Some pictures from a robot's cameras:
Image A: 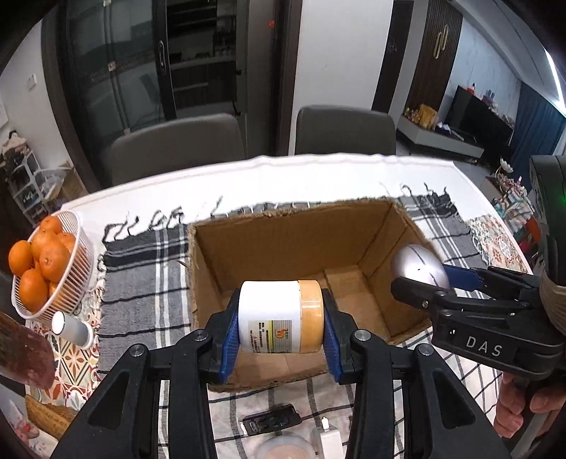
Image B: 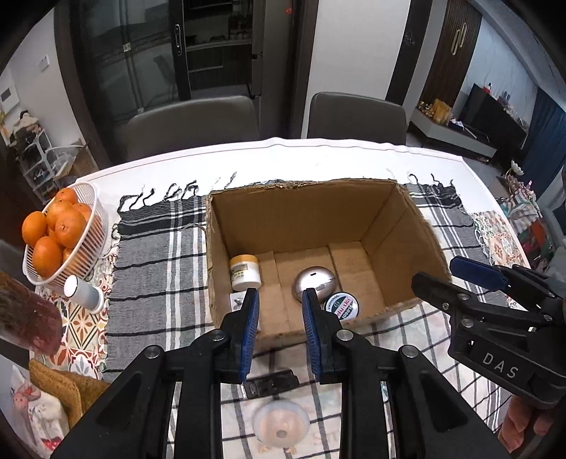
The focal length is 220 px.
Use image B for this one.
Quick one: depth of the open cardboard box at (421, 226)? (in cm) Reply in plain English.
The camera sees the open cardboard box at (421, 226) at a depth of 21.8 centimetres.
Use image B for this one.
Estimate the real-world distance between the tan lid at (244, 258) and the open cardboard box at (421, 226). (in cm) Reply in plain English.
The tan lid at (244, 258) and the open cardboard box at (421, 226) are 22.8 centimetres apart.
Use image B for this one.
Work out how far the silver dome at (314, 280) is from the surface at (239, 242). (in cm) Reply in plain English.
The Euclidean distance from the silver dome at (314, 280) to the surface at (239, 242) measures 11.5 centimetres.
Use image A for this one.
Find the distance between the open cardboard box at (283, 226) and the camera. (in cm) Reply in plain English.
The range from the camera to the open cardboard box at (283, 226) is 22.0 centimetres.
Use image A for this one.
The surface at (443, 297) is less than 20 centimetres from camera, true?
yes
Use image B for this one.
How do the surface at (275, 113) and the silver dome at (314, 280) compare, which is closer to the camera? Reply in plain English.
Of the surface at (275, 113) and the silver dome at (314, 280), the camera is closer to the silver dome at (314, 280).
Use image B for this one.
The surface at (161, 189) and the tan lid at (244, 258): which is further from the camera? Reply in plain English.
Of the two, the surface at (161, 189) and the tan lid at (244, 258), the farther is the surface at (161, 189).
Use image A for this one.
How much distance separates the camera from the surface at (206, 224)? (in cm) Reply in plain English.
The surface at (206, 224) is at a depth of 19.2 centimetres.
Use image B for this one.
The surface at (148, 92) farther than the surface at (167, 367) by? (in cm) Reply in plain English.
The range offset of the surface at (148, 92) beyond the surface at (167, 367) is 90.2 centimetres.
